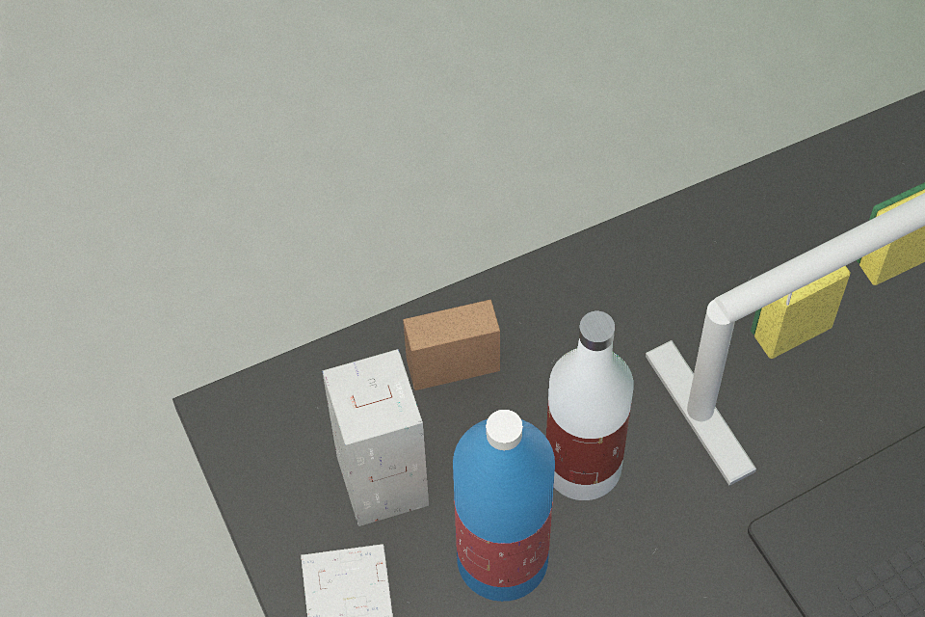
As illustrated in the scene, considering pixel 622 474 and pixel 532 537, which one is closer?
pixel 532 537

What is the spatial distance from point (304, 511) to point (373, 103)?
111.0 centimetres

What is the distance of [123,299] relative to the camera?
2835mm

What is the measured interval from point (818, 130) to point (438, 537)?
1.212 metres

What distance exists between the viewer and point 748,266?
2.102 m

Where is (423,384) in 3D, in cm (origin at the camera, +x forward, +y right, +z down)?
(203.3, -3.9, 7.5)

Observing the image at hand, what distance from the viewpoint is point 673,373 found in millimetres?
2034

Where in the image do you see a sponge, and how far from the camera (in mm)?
(800, 314), 1931 mm

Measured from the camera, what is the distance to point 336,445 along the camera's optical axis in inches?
76.87

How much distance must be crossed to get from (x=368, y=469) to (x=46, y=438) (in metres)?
0.998

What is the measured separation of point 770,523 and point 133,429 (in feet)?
3.539

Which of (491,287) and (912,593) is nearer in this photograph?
(912,593)

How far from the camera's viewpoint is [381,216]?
289.1 centimetres

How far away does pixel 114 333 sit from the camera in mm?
2812

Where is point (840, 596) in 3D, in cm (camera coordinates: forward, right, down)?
(192.6, 35.7, 27.2)

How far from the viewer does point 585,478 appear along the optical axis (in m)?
1.937

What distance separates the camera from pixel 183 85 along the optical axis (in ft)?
9.831

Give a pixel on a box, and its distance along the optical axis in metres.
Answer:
(452,344), 1.971 metres
